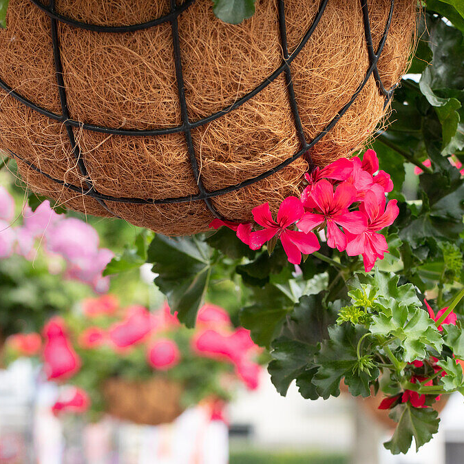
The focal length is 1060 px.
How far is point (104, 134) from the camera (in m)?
0.712
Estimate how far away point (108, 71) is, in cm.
70.1
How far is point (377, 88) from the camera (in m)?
0.739
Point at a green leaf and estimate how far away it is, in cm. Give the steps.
Location: (182, 272)
Edge pixels: (174, 238), (193, 326)
Span in pixels = √((193 − 174)² + (326 − 238)²) = 90 px
True span ≈ 7.0 cm
Depth = focal length × true span ÷ span in pixels = 1060 × 7.0 ÷ 90 = 82.4 cm
